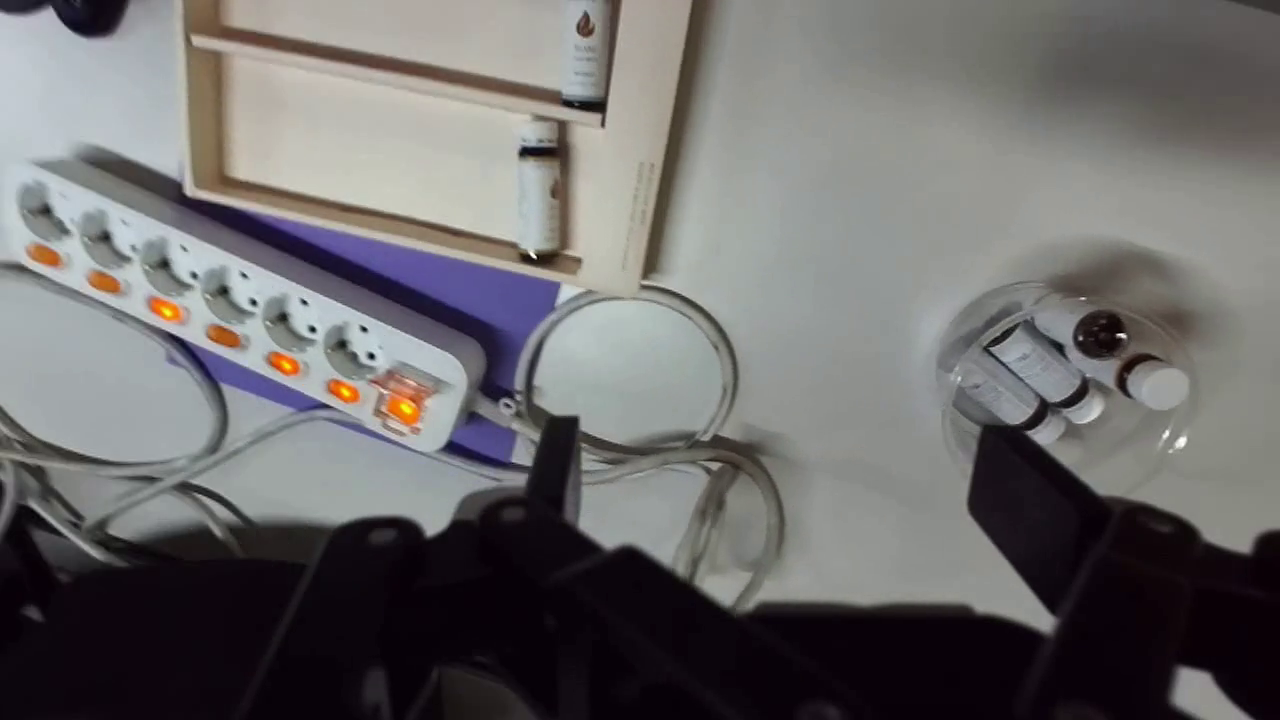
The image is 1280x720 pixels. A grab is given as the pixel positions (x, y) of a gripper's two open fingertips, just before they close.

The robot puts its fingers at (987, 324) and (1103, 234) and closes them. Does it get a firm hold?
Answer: No

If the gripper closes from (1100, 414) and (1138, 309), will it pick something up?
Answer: Yes

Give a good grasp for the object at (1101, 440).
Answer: [[1036, 283], [1116, 417]]

